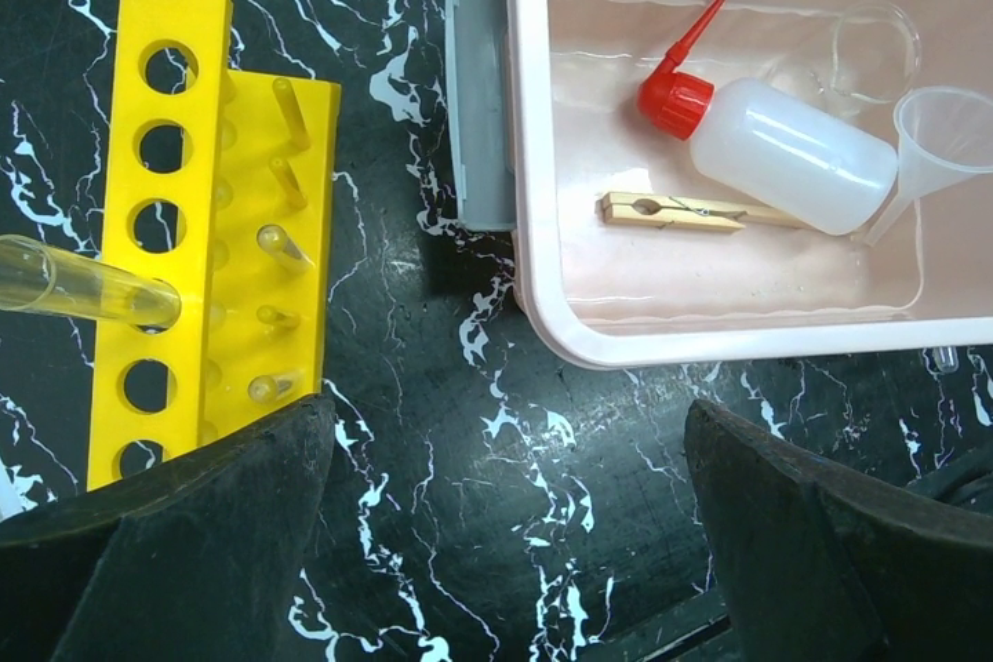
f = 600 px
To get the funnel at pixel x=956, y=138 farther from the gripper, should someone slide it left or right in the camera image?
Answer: right
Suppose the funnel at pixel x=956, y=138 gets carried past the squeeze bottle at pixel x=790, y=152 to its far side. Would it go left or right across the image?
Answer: left
